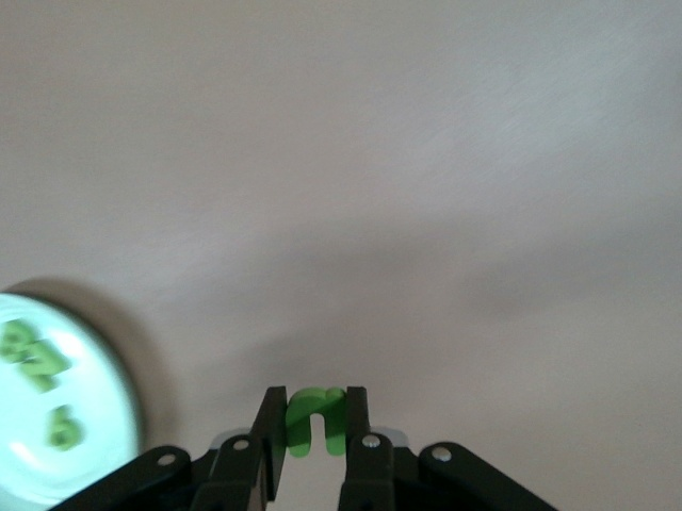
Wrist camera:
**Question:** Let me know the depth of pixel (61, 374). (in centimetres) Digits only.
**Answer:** 31.1

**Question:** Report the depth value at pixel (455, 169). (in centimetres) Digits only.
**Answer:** 24.4

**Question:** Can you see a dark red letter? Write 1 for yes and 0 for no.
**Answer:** 0

